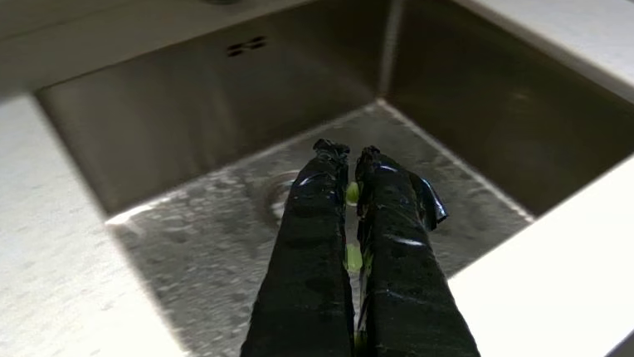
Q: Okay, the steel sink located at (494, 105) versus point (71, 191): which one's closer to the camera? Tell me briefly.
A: Point (71, 191), by the look of it.
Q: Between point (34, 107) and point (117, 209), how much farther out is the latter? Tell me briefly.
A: 16.6 cm behind.
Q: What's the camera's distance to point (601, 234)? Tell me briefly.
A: Approximately 41.1 cm.
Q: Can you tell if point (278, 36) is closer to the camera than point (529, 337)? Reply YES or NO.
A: NO
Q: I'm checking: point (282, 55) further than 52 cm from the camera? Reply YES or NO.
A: YES
